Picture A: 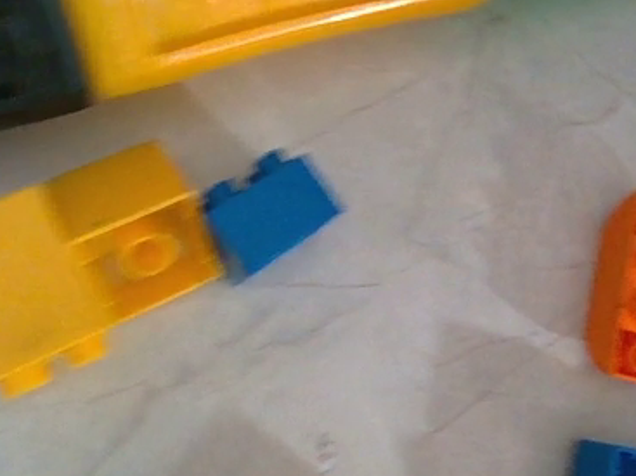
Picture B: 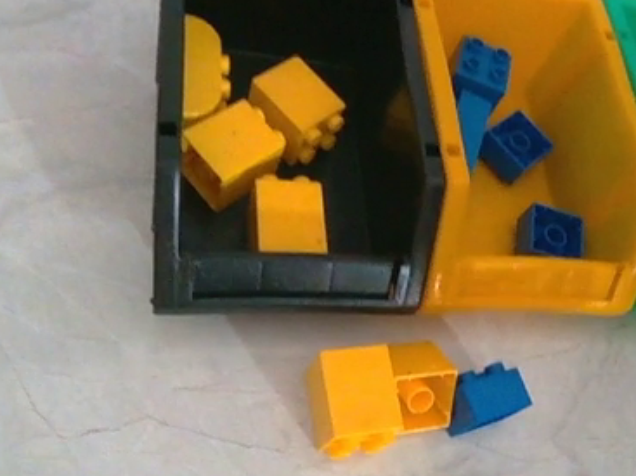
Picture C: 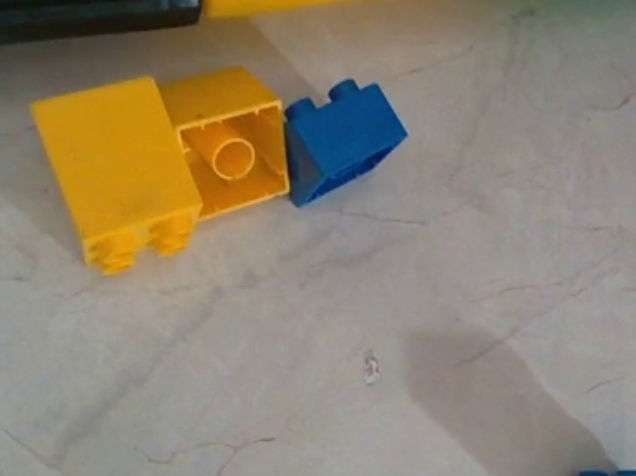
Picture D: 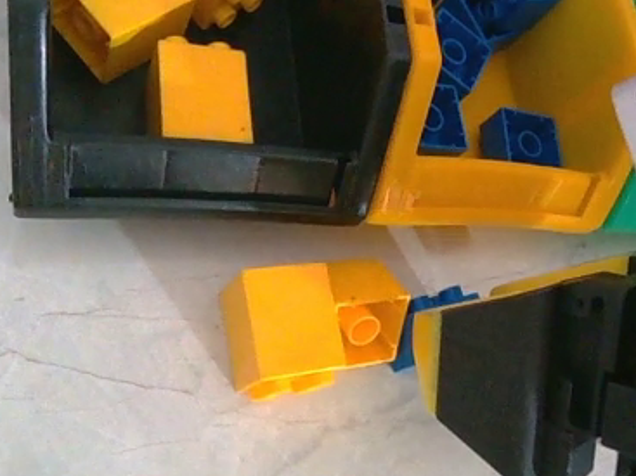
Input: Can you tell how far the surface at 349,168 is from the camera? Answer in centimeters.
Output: 24.5 cm.
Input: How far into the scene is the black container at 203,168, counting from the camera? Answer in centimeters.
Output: 23.1 cm.
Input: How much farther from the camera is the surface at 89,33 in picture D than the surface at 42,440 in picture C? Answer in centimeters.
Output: 6.7 cm.
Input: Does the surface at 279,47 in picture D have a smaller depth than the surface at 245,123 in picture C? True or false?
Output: False.
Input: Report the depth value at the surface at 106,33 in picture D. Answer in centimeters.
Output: 24.1 cm.
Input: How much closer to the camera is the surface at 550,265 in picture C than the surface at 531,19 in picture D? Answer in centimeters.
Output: 7.8 cm.
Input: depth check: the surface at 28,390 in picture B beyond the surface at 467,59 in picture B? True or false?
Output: False.
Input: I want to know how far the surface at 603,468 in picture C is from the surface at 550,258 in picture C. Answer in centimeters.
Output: 7.7 cm.
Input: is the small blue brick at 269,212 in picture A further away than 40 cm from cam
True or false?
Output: False.
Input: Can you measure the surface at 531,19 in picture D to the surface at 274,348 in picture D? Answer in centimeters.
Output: 20.7 cm.
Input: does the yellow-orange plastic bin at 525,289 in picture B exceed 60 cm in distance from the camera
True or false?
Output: False.
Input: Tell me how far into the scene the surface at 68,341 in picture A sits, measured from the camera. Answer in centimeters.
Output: 16.1 cm.
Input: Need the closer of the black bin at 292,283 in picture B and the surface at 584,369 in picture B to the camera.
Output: The black bin at 292,283 in picture B.
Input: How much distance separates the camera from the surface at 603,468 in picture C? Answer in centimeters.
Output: 23.1 cm.
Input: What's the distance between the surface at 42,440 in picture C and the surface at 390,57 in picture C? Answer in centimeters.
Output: 16.7 cm.
